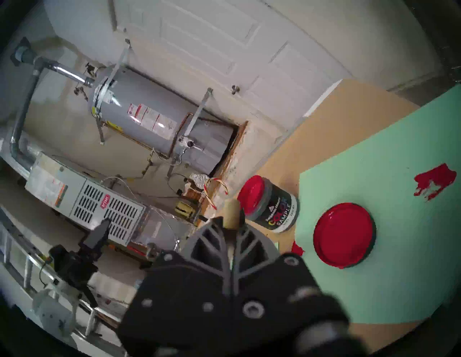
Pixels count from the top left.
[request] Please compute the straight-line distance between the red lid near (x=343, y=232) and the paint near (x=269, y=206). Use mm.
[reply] approximately 98 millimetres
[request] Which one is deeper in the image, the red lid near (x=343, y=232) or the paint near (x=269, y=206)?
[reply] the paint
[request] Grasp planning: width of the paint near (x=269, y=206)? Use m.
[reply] approximately 0.063 metres
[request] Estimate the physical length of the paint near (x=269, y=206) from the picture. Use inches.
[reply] approximately 4.0 inches
